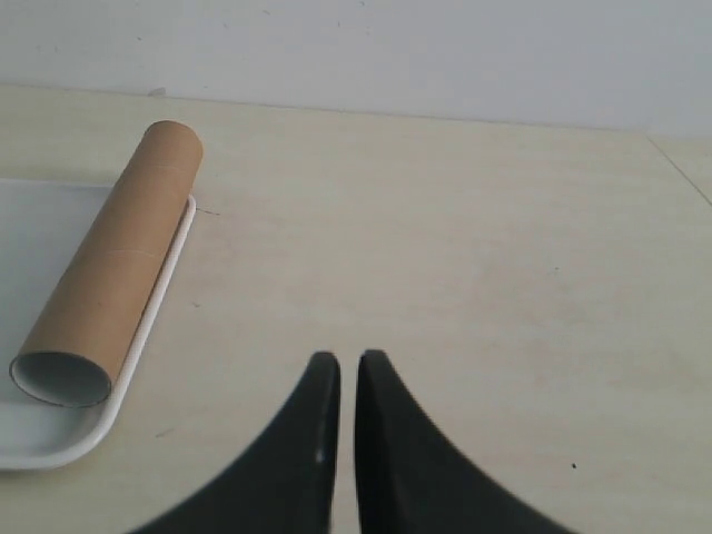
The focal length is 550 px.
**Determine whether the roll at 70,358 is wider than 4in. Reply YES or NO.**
NO

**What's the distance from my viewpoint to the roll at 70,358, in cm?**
Measured from the camera, the roll at 70,358 is 30.7cm away.

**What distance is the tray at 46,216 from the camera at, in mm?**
In this image, the depth of the tray at 46,216 is roughly 438mm.

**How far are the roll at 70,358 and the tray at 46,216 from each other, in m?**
The straight-line distance between the roll at 70,358 and the tray at 46,216 is 0.179m.

